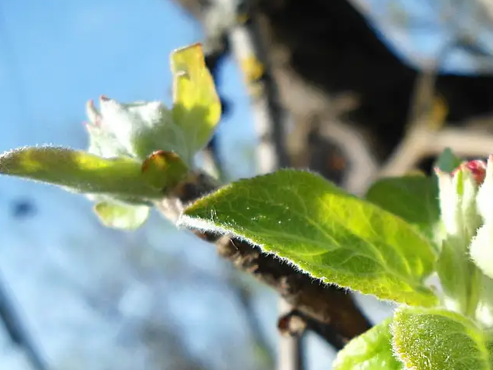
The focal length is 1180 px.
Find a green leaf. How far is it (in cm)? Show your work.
Pixel: (324, 233)
Edges: (209, 195), (430, 273)
Size in pixels = √((430 − 209)² + (273 − 195)²) = 234 px
Physical size ≈ 3.3 cm
Distance = focal length × physical size / size in pixels = 1180 × 3.3 / 234 = 16.6 cm
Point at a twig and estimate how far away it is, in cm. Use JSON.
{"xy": [290, 347], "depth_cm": 24.5}
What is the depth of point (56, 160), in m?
0.162
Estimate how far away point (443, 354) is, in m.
0.160
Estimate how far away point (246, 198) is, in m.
0.164
